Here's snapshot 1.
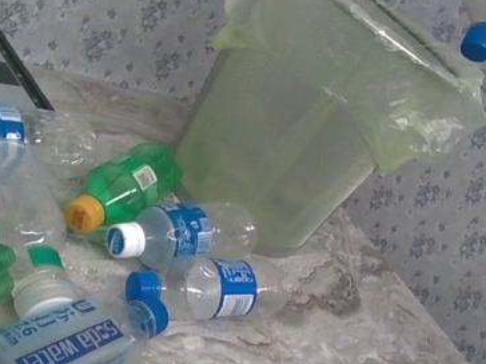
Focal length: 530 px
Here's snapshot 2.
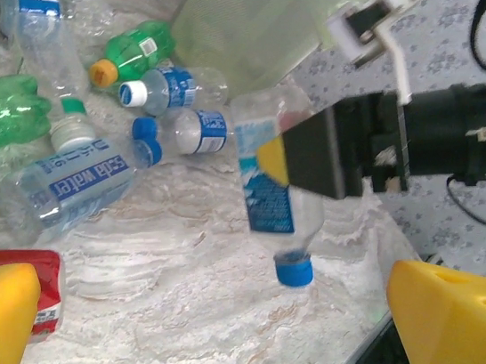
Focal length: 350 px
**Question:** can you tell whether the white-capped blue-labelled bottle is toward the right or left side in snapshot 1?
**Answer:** left

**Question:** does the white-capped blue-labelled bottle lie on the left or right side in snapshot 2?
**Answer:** left

